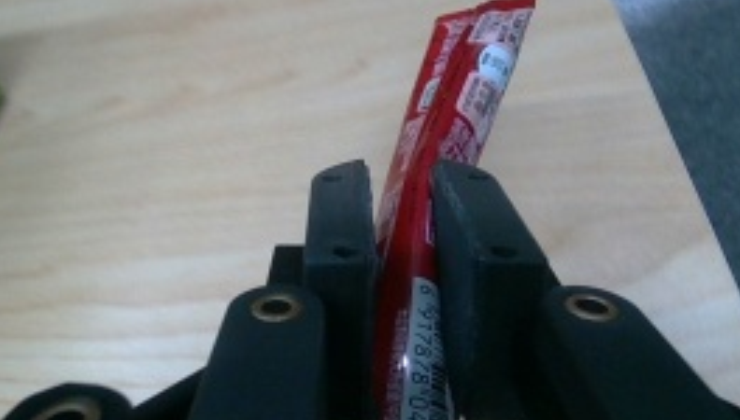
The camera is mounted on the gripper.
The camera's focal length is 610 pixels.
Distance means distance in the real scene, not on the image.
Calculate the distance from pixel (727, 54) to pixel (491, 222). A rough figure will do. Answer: Roughly 1.16 meters.
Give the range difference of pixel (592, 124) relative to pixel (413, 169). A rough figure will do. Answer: 0.11 meters, approximately.
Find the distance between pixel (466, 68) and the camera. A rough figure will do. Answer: 0.13 meters.
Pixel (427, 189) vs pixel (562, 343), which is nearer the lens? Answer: pixel (562, 343)
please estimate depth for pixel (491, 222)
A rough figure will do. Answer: It's roughly 0.08 meters from the lens.
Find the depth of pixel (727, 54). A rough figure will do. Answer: It's roughly 1.05 meters from the lens.
